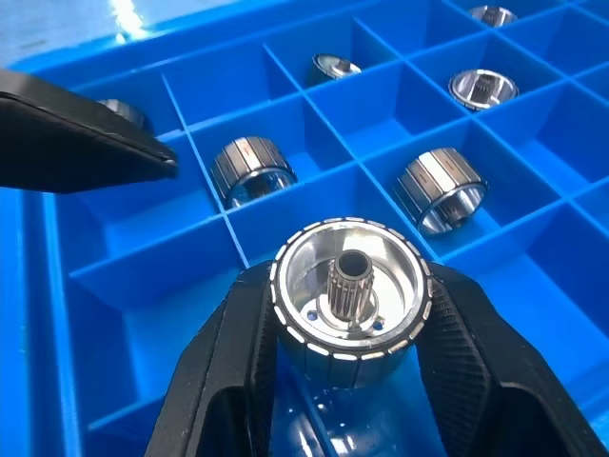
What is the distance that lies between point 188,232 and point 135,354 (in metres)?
0.048

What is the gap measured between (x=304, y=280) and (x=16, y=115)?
2.75 inches

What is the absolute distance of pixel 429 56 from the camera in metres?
0.178

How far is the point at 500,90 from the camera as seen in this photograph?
0.172 m

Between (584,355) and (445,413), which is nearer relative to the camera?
(445,413)

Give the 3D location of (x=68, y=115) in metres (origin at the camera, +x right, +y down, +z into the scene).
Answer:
(-0.050, -0.024, 0.080)

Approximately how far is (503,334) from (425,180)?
0.085 meters

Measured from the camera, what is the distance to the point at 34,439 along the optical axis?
7.7 centimetres

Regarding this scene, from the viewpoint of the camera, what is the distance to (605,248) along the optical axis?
115 millimetres

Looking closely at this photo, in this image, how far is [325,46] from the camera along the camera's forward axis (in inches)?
7.82

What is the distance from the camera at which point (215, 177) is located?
0.505 ft

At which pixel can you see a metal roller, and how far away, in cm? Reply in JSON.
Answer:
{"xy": [349, 296], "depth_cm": 7.9}

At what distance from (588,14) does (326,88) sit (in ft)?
0.442

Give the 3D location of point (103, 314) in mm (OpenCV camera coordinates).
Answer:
(-64, 28, 121)

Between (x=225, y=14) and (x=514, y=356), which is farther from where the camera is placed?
(x=225, y=14)

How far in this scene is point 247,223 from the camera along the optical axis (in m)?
0.133

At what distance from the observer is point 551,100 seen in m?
0.164

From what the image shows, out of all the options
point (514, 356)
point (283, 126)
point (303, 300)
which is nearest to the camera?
point (514, 356)
